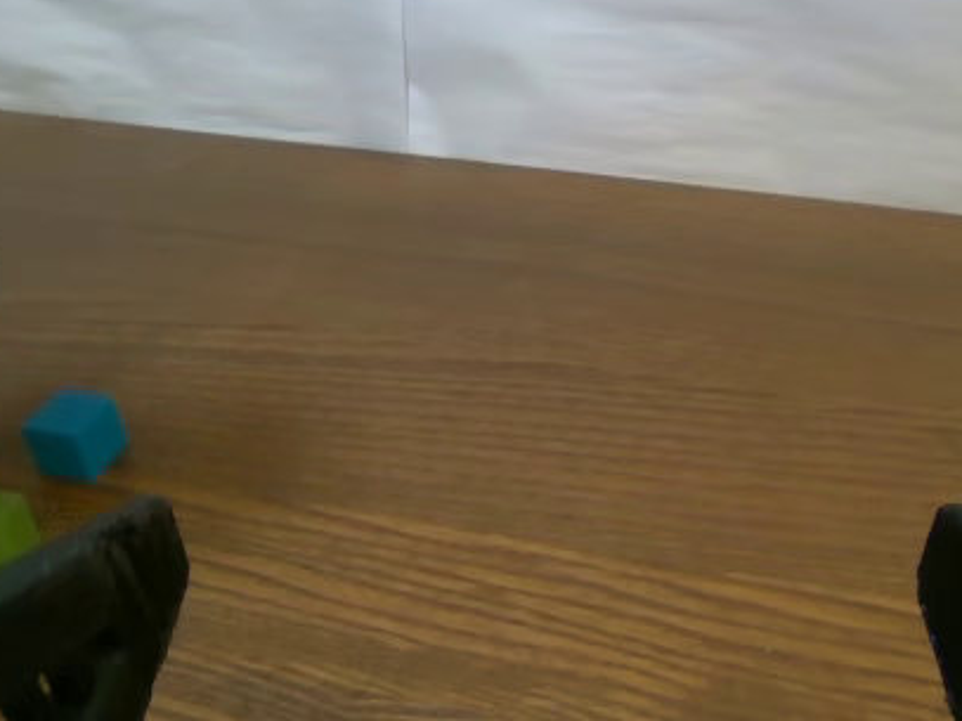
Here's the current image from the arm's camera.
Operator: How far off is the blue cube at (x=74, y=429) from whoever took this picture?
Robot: 32.2 centimeters
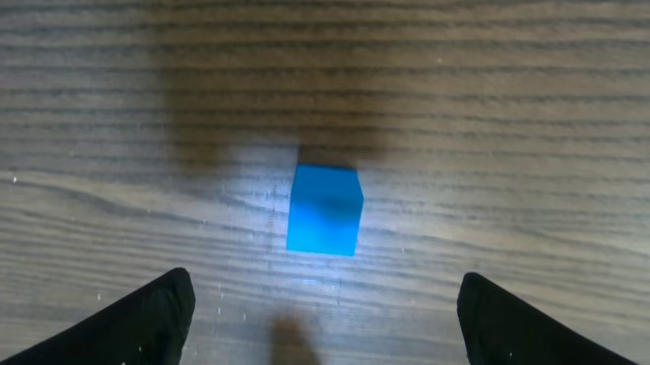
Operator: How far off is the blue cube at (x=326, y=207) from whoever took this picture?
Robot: 12.2 centimeters
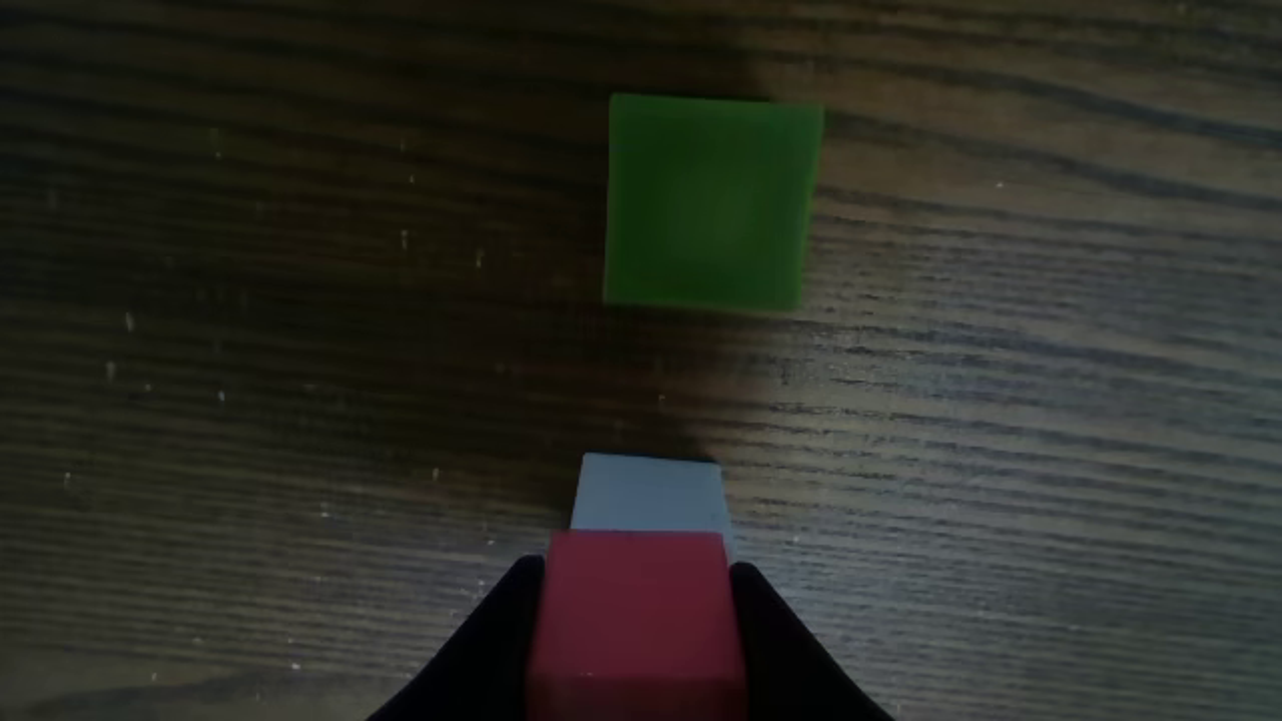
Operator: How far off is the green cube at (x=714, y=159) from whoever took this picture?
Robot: 8.1 centimeters
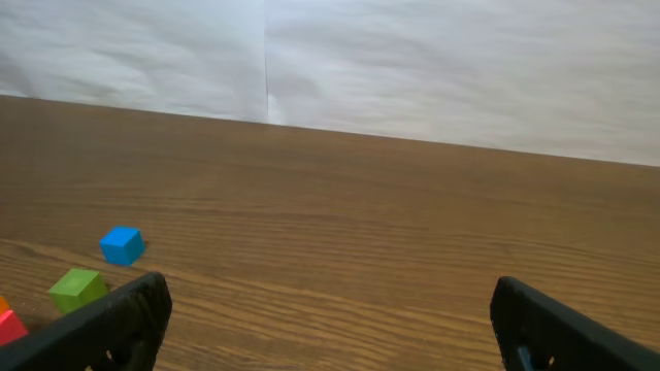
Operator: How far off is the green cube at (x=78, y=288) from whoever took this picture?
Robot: 27.1 centimeters
